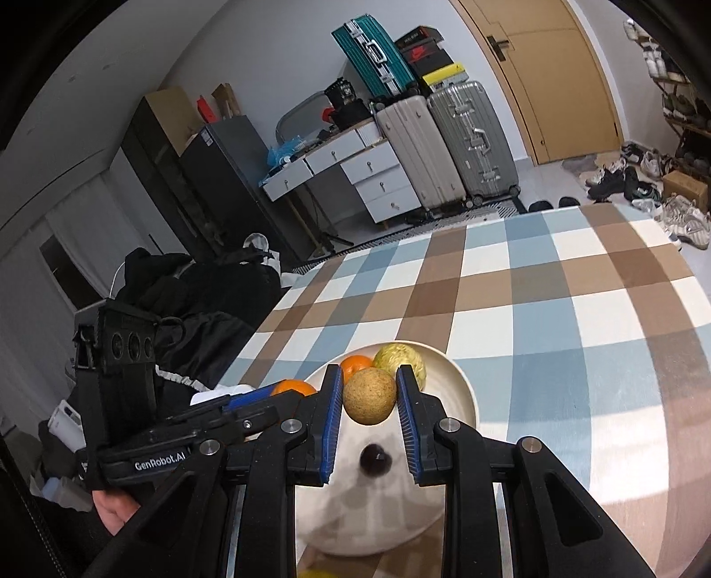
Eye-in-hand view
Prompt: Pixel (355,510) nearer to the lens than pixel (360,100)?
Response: yes

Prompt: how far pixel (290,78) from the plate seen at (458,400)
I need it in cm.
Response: 253.5

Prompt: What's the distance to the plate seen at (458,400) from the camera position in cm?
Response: 20.0

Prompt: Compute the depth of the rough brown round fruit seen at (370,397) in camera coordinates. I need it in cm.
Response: 11.6

